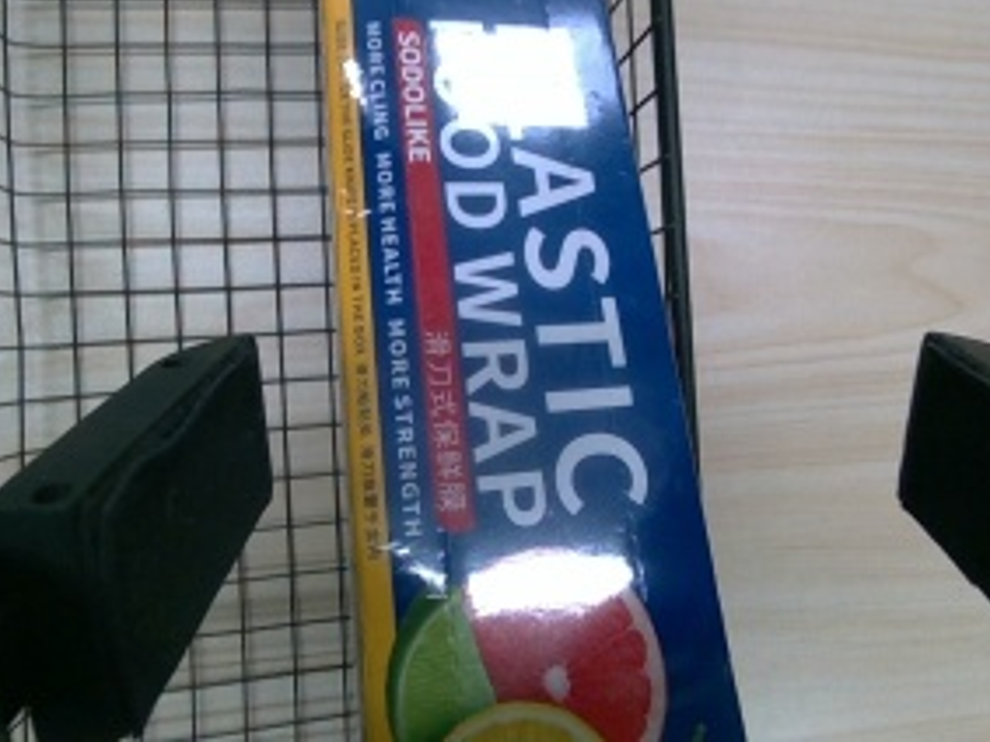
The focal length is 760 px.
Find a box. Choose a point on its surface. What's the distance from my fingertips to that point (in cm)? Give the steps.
Where the fingertips would meet: at (576, 373), depth ≈ 11.4 cm
Box: at (540, 610), depth ≈ 10.2 cm
Ahead = object depth - fingertip depth = 10.2 - 11.4 = -1.2 cm
Right of the fingertips ≈ -0.6 cm
Down from the fingertips ≈ 3.1 cm
Distance = √(ahead² + right² + down²) = √((-1.2)² + (-0.6)² + 3.1²) = 3.4 cm
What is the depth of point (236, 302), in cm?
20.2
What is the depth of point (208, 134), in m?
0.202
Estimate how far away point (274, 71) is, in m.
0.206
